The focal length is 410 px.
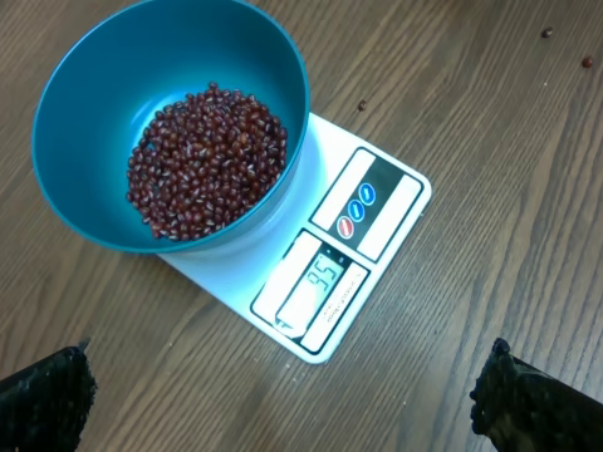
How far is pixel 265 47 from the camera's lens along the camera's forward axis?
255mm

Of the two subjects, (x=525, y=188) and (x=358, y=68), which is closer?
(x=525, y=188)

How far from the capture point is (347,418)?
26.5 cm

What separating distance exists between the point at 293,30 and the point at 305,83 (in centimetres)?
17.2

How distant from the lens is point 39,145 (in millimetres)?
235

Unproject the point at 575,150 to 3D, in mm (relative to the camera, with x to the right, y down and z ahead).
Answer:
(199, -55, 298)

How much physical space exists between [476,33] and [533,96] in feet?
0.232

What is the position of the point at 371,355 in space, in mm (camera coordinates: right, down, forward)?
(47, 87, 275)

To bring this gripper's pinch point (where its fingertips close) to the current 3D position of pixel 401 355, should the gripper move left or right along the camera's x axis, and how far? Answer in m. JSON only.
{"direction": "right", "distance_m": 0.069}

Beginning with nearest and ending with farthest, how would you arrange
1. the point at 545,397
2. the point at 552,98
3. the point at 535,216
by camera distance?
the point at 545,397, the point at 535,216, the point at 552,98

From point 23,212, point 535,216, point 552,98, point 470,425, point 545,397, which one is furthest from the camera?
point 23,212

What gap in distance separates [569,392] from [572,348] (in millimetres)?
232

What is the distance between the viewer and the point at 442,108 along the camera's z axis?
1.049ft

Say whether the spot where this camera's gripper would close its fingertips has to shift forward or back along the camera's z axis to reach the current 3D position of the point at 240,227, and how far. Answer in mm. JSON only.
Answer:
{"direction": "forward", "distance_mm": 122}

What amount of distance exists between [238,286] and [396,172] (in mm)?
137

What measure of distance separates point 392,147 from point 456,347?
5.94 inches

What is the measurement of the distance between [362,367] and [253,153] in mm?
160

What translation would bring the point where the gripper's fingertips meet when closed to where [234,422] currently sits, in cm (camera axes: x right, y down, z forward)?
(-4.2, 9.9, 17.7)

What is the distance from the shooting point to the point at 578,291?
0.890 feet

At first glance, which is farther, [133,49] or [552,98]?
[552,98]

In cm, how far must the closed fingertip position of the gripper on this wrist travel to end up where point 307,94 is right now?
15.9

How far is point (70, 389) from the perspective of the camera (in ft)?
0.283

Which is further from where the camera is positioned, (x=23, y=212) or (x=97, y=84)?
(x=23, y=212)

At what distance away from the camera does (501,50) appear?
328 mm

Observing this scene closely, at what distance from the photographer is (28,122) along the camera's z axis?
369 millimetres

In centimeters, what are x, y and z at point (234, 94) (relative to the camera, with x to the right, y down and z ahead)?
(-4.8, -9.3, 28.8)

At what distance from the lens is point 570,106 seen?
0.308 metres
